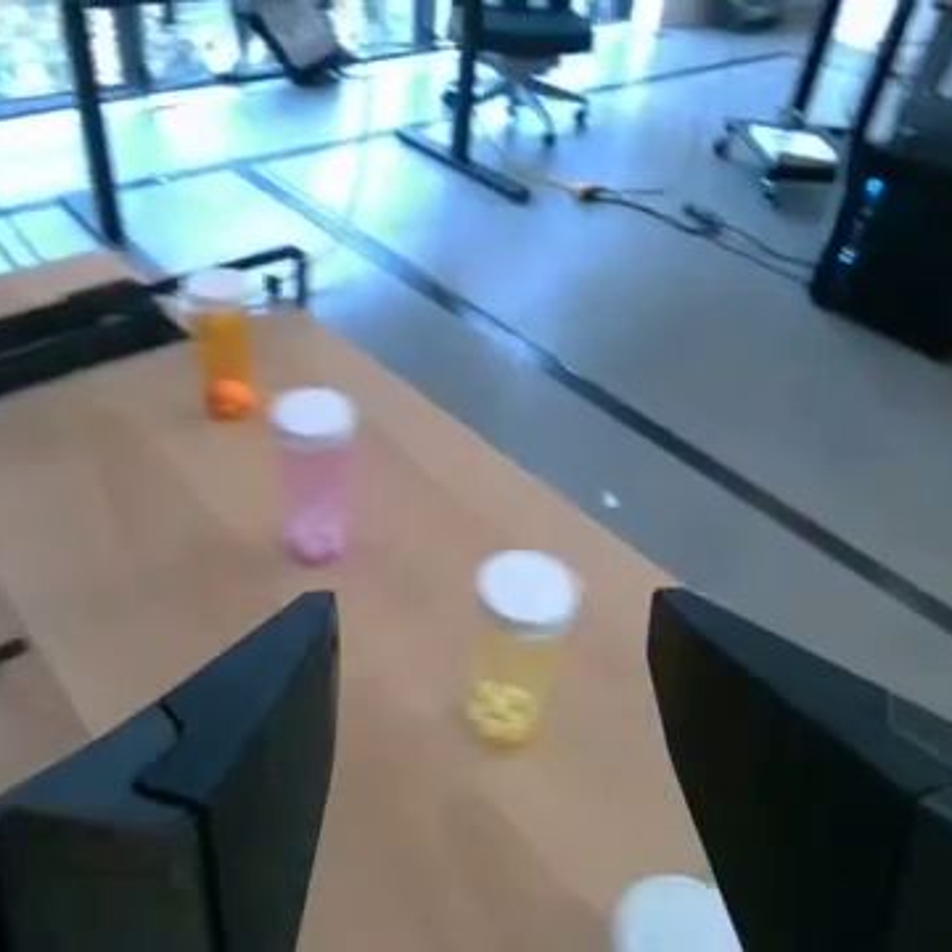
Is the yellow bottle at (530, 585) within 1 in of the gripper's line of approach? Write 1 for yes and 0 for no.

0

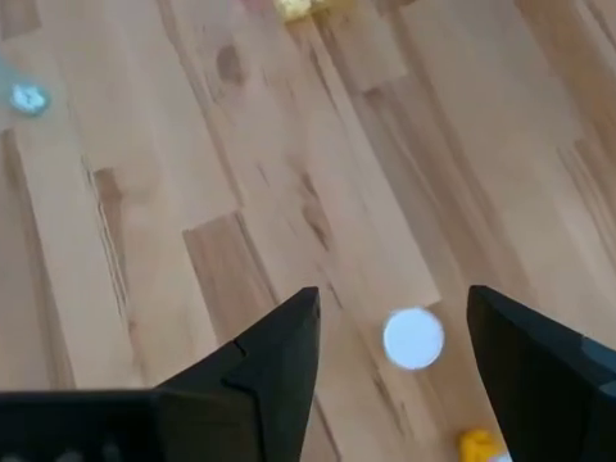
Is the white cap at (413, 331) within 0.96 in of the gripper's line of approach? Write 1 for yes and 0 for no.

0

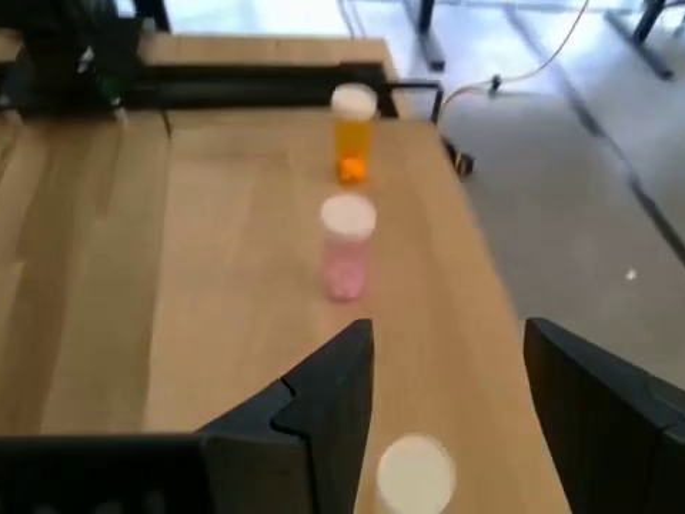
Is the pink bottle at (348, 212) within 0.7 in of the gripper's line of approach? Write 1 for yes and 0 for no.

0

